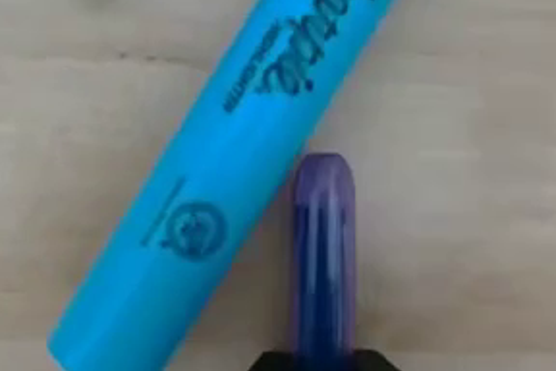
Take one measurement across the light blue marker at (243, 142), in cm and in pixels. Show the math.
Real size ~ 1.6 cm
Edge pixels: (191, 109), (287, 169)
Size in pixels = sqrt((287 - 191)**2 + (169 - 109)**2) = 113 px
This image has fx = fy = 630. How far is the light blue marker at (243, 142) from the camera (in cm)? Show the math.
Distance from the camera = focal length * real size / size in pixels = 630 * 1.6 / 113 = 8.9 cm
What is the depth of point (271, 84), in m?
0.09
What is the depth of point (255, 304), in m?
0.11
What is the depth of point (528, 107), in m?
0.11
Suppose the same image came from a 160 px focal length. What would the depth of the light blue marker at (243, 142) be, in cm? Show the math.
Distance from the camera = focal length * real size / size in pixels = 160 * 1.6 / 113 = 2.3 cm
